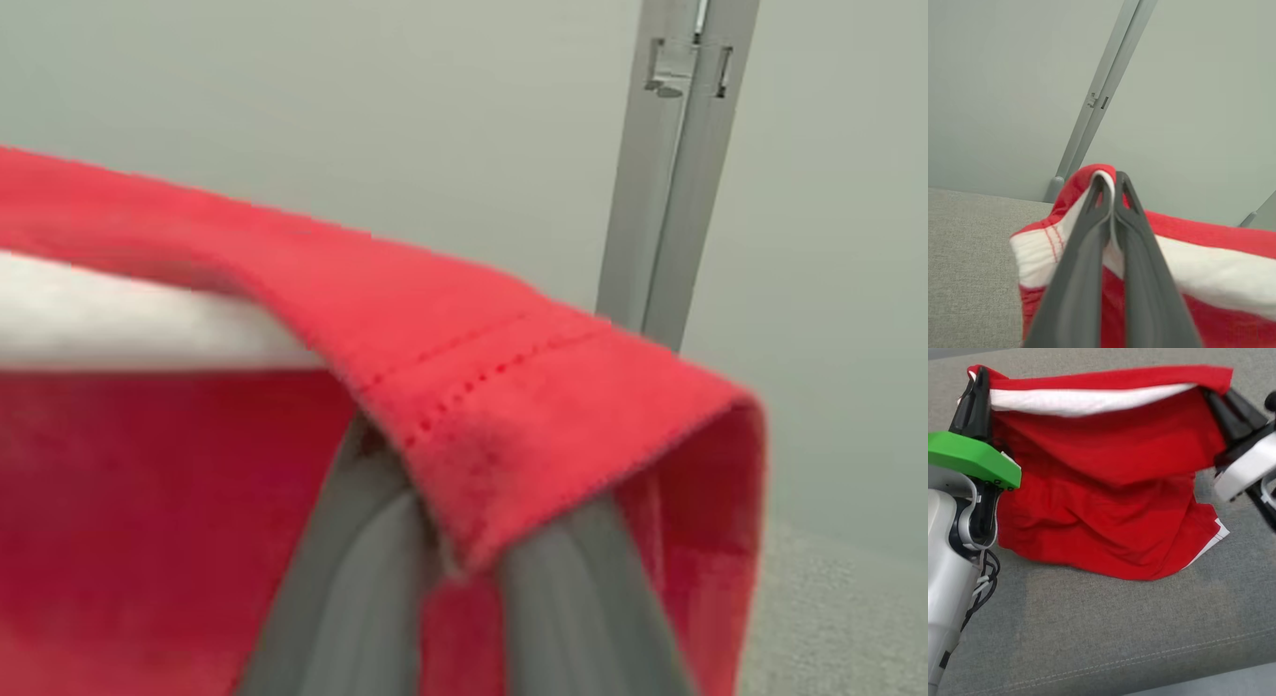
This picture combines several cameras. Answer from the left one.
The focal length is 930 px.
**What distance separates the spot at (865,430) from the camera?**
658 millimetres

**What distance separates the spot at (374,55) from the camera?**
639 millimetres

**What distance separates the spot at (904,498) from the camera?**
672 millimetres

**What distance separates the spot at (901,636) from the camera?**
354 millimetres

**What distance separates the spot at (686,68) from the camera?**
576 millimetres

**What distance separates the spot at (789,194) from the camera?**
597 millimetres

